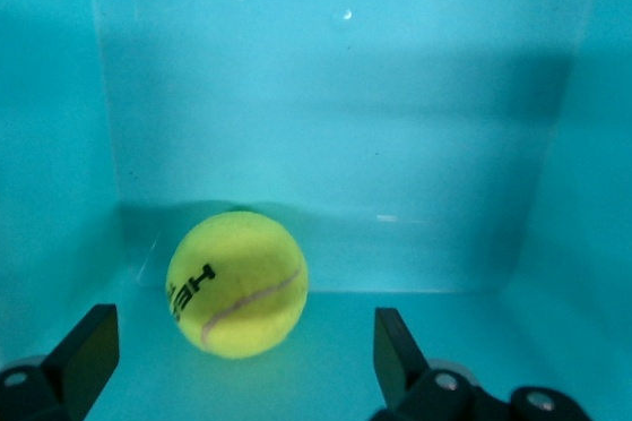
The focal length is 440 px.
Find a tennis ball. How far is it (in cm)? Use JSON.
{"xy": [239, 284], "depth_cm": 18.6}
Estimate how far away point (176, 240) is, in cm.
23.6
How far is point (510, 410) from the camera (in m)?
0.099
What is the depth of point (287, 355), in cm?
21.4
